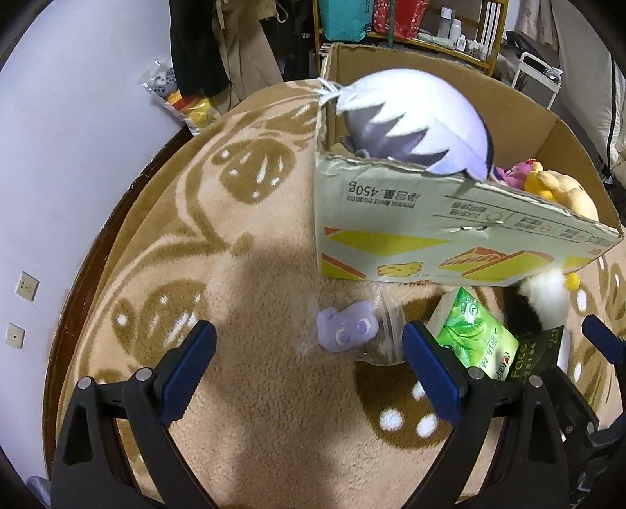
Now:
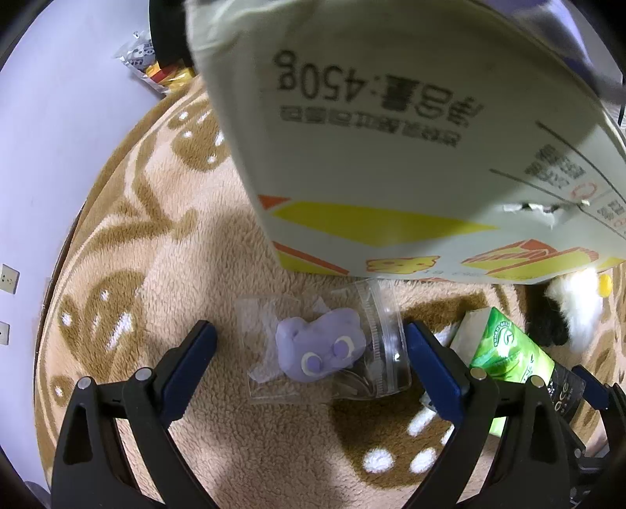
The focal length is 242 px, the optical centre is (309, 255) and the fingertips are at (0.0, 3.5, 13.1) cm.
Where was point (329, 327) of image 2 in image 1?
[354, 313]
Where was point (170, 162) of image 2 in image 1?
[221, 194]
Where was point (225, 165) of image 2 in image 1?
[270, 200]
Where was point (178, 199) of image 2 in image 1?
[230, 225]
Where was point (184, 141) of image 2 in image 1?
[231, 177]
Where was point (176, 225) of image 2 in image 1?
[233, 245]
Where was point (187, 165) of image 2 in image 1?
[235, 198]
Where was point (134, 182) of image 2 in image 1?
[188, 208]
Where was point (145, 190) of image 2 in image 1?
[200, 216]
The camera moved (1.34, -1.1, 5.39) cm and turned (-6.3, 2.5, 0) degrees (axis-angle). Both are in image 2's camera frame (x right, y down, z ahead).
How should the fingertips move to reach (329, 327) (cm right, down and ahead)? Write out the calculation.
Match in image 1: (354, 313)
Lens distortion: small
With the camera's turn undone = (354, 313) rotated by (6.3, -2.5, 0) degrees = (342, 285)
Shift in y = 285 − 327 = -42 px
Pixels from centre = 285 − 255 = 30 px
Depth = (focal length × move down − pixels from centre × move ahead) / shift = (242 × (-1.1) − 30 × 5.39) / (-42) = (-266.2 − 161.7) / (-42) = -427.9 / (-42) = 10.2 cm
Right of the camera = (x − centre x) × depth / focal length = (329 − 309) × 10.2 / 242 = 0.8 cm
Down from the camera = (y − centre y) × depth / focal length = (327 − 255) × 10.2 / 242 = 3.0 cm
Offset = (right, down, depth) − fingertips = (0.8, 3.0, 10.2) − (0.0, 3.5, 13.1) = (0.8, -0.5, -2.9) cm
If I closed now, would that point be between the fingertips? maybe
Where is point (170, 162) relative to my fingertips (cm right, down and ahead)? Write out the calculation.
Match in image 1: (221, 194)
Lens distortion: too large to triangulate
Estimated depth ≈ 16.3 cm
Right of the camera ≈ -11.3 cm
Down from the camera ≈ -7.6 cm
Offset = (right, down, depth) − fingertips = (-11.3, -7.6, 16.3) − (0.0, 3.5, 13.1) = (-11.3, -11.1, 3.2) cm
If I closed now, would that point be between the fingertips? no
